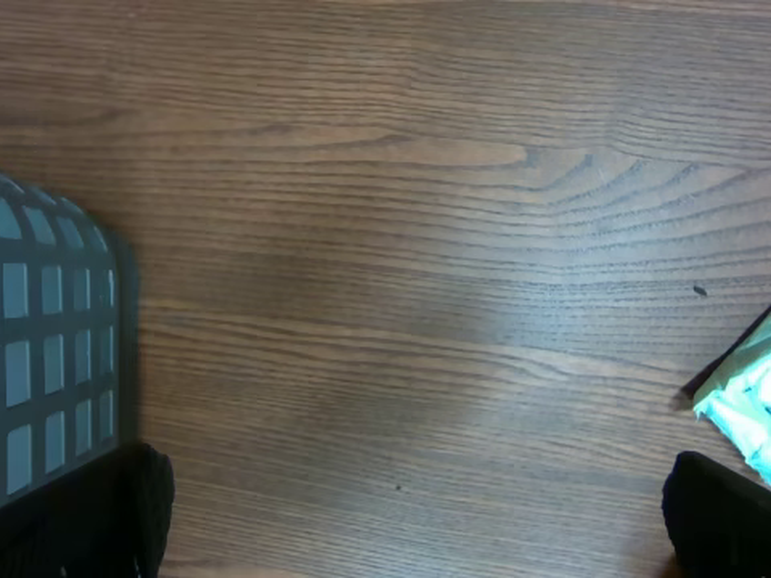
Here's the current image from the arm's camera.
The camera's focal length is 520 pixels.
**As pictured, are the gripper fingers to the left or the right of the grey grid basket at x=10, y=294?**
right

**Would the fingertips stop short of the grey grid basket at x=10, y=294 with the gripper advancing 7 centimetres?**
yes

